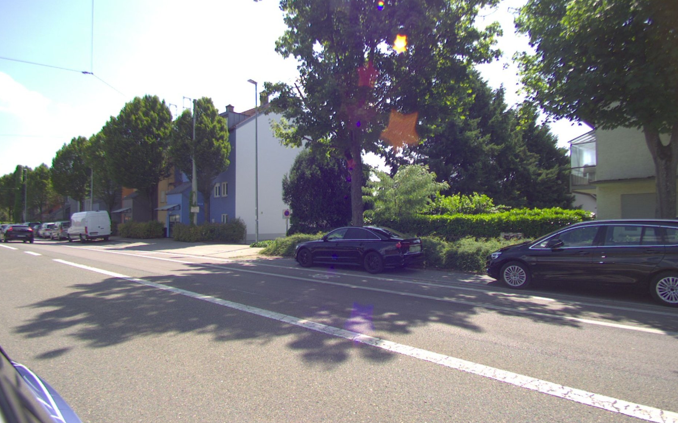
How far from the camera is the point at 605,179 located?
15.5m

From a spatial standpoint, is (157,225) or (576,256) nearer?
(576,256)

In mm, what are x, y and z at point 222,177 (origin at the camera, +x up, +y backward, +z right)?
(2883, -31832, -10103)

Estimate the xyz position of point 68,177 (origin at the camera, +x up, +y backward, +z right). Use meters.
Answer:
(4.33, -47.25, -34.94)

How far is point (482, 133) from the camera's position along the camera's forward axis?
35.9m

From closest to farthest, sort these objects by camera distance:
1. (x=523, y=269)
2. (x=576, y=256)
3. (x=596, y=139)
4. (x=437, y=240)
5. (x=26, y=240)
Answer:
(x=576, y=256)
(x=523, y=269)
(x=437, y=240)
(x=596, y=139)
(x=26, y=240)

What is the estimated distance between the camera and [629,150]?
15853 millimetres

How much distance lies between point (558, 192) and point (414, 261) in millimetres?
37033

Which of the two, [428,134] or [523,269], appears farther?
[428,134]

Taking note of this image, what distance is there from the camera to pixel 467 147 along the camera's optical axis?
2982 cm

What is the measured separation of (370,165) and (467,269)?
24.7 feet

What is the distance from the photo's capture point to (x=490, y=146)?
99.0ft

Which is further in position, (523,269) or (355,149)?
(355,149)

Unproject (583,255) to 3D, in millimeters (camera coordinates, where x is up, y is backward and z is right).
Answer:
(-888, -7683, 5124)

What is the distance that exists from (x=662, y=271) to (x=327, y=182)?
1608cm

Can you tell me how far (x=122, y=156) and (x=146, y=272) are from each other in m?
26.2

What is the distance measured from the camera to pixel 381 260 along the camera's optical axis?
1097 cm

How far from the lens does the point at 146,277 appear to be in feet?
31.8

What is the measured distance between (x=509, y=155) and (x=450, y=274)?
28.5 metres

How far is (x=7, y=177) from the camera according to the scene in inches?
2806

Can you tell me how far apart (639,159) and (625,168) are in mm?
606

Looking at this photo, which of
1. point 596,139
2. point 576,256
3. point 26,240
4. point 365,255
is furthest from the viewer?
point 26,240

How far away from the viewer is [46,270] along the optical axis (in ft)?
37.6
